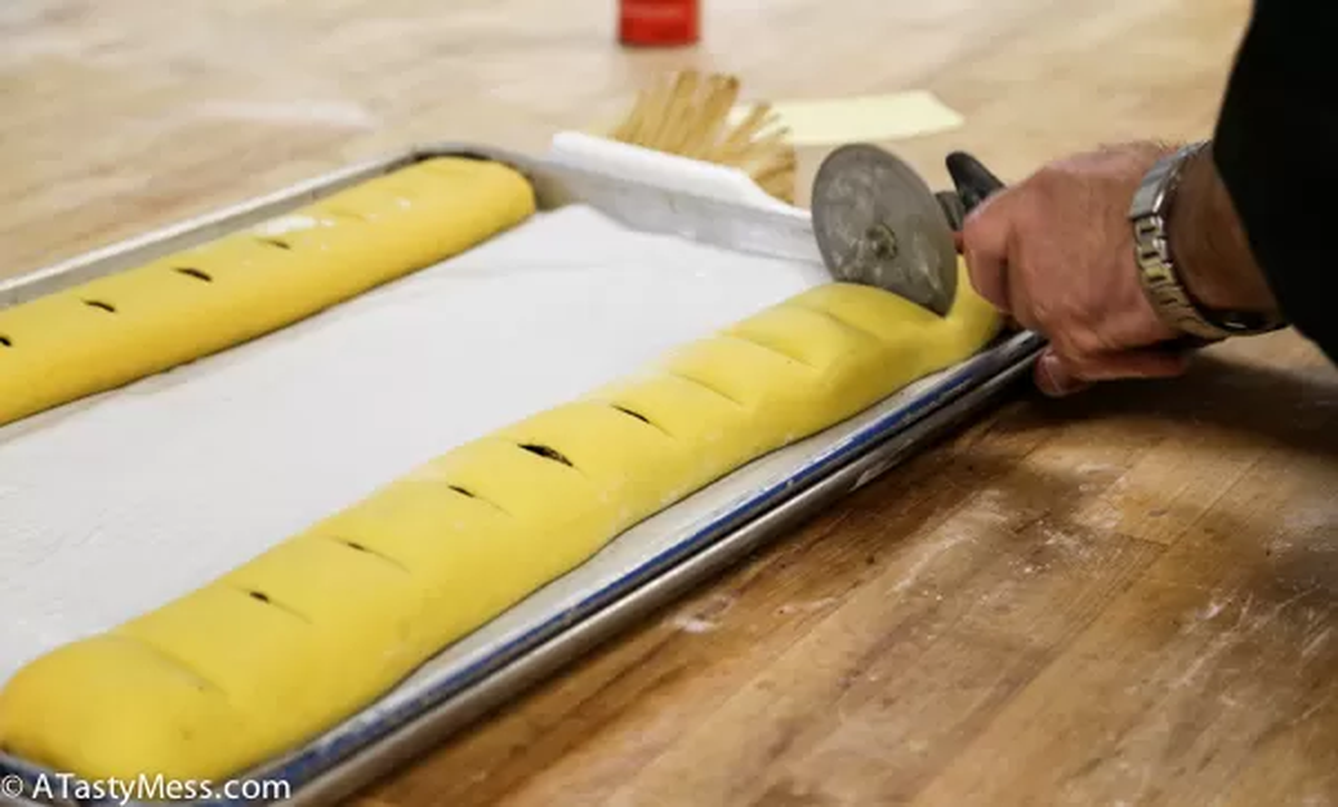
how far away is the wristwatch @ <1165, 266> from the brush bristles @ <710, 128> 429 mm
how far away is the pizza cutter @ <895, 221> from the spot at <36, 533> 386 mm
how far away is the spot at <324, 478> from the spot at <351, 360> 113 mm
At what distance from the camera does the wristwatch @ <1165, 266> appear? 993 mm
How far away does the pizza cutter @ <895, 221> sit from the point where this was shot? 1164 mm
Let me know how far beyond the spot at <36, 533> the spot at <1118, 74> sits along the viewing direction. 692 mm
Which one is farther, camera-wise: the spot at <324, 478> or the brush bristles @ <710, 128>? the brush bristles @ <710, 128>
